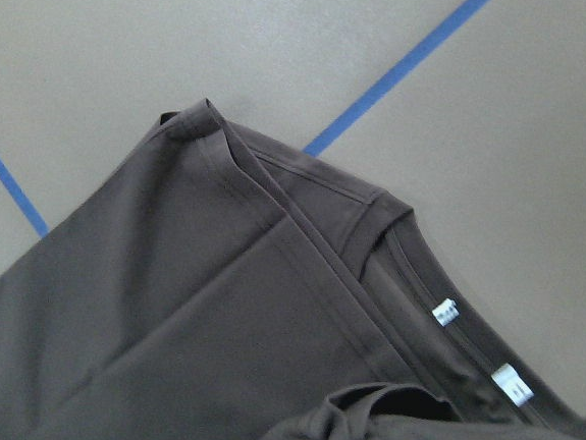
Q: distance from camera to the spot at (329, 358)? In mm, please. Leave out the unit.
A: 297
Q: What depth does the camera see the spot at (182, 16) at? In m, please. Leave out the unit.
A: 0.337
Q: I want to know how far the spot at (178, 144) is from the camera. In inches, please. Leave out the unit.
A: 12.9
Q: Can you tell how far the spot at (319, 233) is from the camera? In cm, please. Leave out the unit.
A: 30.3
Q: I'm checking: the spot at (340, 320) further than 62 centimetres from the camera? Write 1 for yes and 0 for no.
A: 0
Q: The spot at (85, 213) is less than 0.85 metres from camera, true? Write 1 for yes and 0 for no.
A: 1
